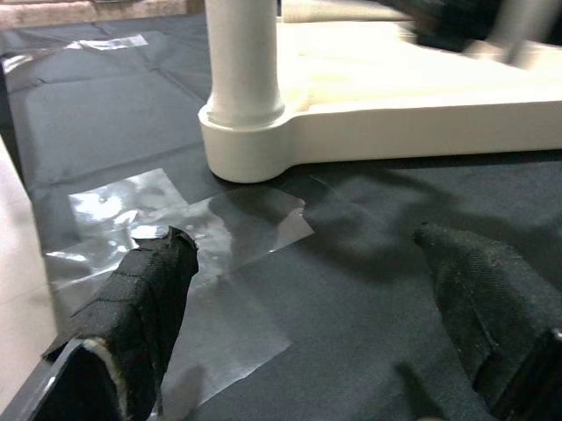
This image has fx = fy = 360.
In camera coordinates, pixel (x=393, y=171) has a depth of 219 millimeters.
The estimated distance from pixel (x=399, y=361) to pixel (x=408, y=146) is 146 millimeters.
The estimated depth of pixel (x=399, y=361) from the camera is 124 millimeters.
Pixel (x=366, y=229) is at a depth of 177 millimeters.
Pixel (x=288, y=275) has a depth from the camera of 155 millimeters.
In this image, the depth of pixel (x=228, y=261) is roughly 161 millimeters.
